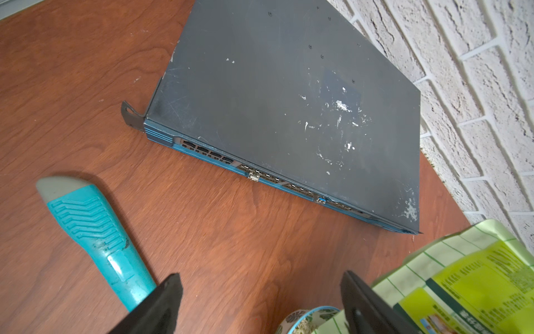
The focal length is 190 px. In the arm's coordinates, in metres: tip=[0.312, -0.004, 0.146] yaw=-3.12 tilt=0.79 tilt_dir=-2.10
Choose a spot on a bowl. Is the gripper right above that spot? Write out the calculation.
Bowl: pixel (309, 313)
Where the gripper would land: (207, 240)
Error right in the picture ≈ 0.100 m
Error up in the picture ≈ -0.070 m
Picture right, in the arm's axes = (cos(yaw), sin(yaw)) = (cos(-3.12), sin(-3.12)) = (-1.000, -0.022)
Picture up, in the arm's axes = (-sin(yaw), cos(yaw)) = (0.022, -1.000)
Move = error right · picture right + error up · picture up = 0.100 · (-1.000, -0.022) + (-0.070) · (0.022, -1.000) = (-0.102, 0.068) m
New position = tip + move = (0.312, -0.004) + (-0.102, 0.068) = (0.210, 0.064) m
Distance to move = √((-0.102)² + 0.068²) = 0.123 m
Lined up (within 0.02 m)? 0.123 ≥ 0.02, so no
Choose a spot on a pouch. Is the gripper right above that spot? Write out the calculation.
Pouch: pixel (462, 283)
Where the gripper would land: (207, 240)
Error right in the picture ≈ 0.176 m
Error up in the picture ≈ -0.025 m
Picture right, in the arm's axes = (cos(yaw), sin(yaw)) = (cos(-3.12), sin(-3.12)) = (-1.000, -0.022)
Picture up, in the arm's axes = (-sin(yaw), cos(yaw)) = (0.022, -1.000)
Move = error right · picture right + error up · picture up = 0.176 · (-1.000, -0.022) + (-0.025) · (0.022, -1.000) = (-0.177, 0.021) m
New position = tip + move = (0.312, -0.004) + (-0.177, 0.021) = (0.135, 0.017) m
Distance to move = √((-0.177)² + 0.021²) = 0.178 m
Lined up (within 0.02 m)? 0.178 ≥ 0.02, so no
